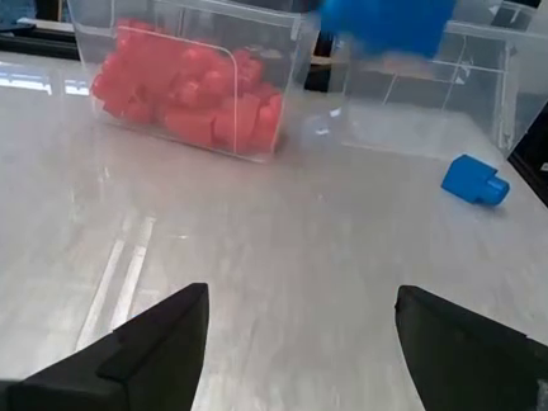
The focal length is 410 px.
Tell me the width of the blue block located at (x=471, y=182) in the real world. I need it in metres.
roughly 0.041 metres
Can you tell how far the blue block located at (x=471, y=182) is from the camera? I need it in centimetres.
roughly 41.7 centimetres
